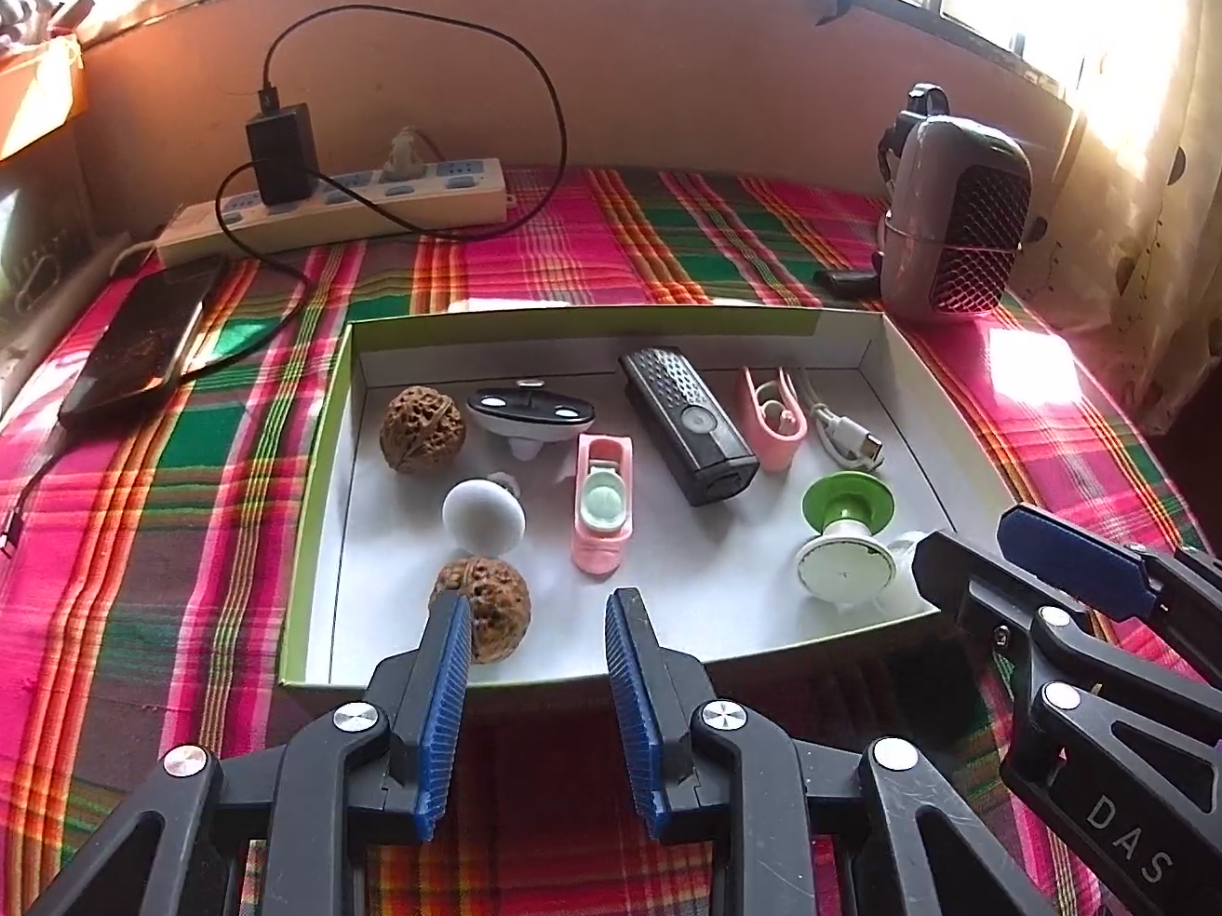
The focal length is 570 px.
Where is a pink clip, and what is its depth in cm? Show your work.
Pixel: (605, 460)
Opposite edges: (599, 575), (608, 435)
Size in the image = sqrt((608 - 599)^2 + (575 - 435)^2) = 140 px
Real size: about 4.7 cm
Depth = focal length * real size / size in the image = 570 * 4.7 / 140 = 19.1 cm
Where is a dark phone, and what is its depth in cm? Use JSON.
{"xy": [134, 368], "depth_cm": 24.0}
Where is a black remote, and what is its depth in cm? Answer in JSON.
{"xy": [692, 430], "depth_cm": 19.2}
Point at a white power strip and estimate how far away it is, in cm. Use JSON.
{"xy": [449, 195], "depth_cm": 34.1}
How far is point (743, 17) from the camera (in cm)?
34.8
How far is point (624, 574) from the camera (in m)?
0.180
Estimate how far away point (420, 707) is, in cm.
8.0
